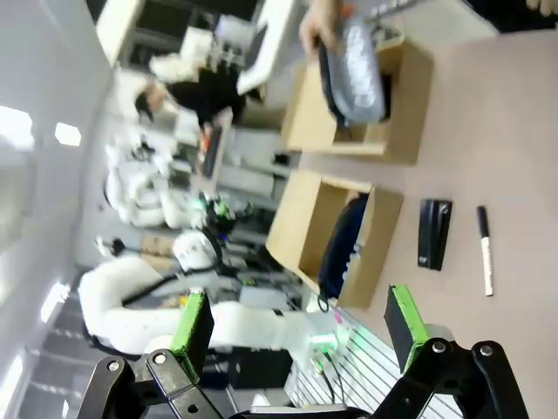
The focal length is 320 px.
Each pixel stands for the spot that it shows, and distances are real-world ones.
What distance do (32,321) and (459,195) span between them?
4301 mm

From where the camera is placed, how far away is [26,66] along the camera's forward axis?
1.905 metres

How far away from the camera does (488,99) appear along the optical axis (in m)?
0.428

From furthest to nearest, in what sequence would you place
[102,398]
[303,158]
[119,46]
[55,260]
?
[119,46] > [55,260] > [303,158] > [102,398]

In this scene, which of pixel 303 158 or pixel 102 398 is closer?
pixel 102 398

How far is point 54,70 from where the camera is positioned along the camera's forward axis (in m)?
2.563

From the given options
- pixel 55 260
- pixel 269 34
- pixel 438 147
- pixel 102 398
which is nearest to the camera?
pixel 102 398

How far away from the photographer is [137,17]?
5080mm

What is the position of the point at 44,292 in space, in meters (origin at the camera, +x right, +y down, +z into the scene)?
(-3.167, 1.022, 3.378)

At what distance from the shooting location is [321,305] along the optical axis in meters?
0.965

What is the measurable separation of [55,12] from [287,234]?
3.158 m

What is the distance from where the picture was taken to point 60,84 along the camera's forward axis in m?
2.866

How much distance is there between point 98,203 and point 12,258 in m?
3.262

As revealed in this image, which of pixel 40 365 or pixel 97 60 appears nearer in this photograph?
pixel 40 365

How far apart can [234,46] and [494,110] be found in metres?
5.029

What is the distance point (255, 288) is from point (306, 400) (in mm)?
1671

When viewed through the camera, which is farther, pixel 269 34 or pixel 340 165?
pixel 269 34

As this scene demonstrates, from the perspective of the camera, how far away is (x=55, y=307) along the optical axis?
3.817 m

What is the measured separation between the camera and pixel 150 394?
9.1cm

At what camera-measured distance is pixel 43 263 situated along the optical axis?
3.304m

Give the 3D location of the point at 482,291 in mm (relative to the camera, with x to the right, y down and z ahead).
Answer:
(304, 110, 398)

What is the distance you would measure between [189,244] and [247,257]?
184.4 cm

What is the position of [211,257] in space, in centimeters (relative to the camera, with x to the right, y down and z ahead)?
(-22.0, 13.2, 100.7)
